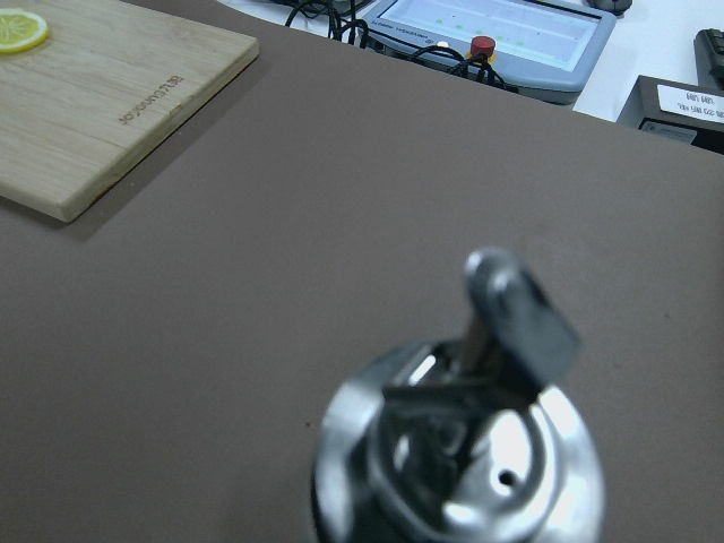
* **shallower of the spot at (163,177) and the spot at (497,342):** the spot at (497,342)
* **the spot at (279,360) range from camera:** 286 millimeters
* **real distance the spot at (279,360) to the spot at (163,177):** 174 millimeters
* **straight-line distance the spot at (497,342) to the spot at (546,252):** 227 millimeters
* **estimated depth of the spot at (75,186):** 339 millimeters
* **the spot at (664,516) or the spot at (546,252) in front:** the spot at (664,516)
* **camera range to the spot at (502,252):** 340 millimeters
